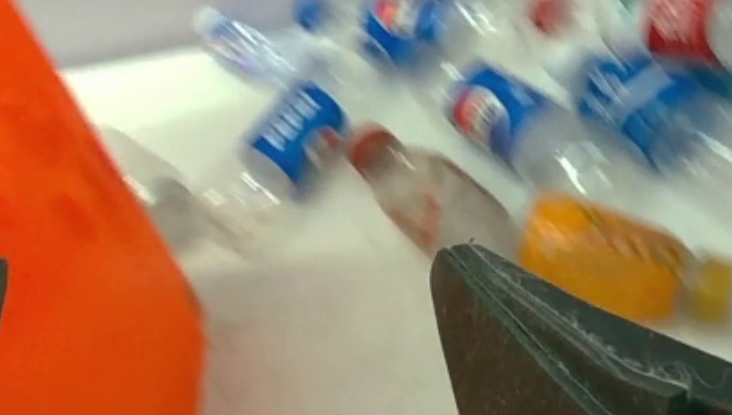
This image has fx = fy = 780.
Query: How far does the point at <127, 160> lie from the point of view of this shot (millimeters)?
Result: 629 millimeters
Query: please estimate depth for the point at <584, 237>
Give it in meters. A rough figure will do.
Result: 0.48 meters
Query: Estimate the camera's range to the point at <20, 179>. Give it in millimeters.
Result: 356 millimeters
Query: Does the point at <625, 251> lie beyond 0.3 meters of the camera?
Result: yep
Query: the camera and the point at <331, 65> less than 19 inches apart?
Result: nope
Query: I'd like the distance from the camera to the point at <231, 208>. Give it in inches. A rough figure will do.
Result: 24 inches
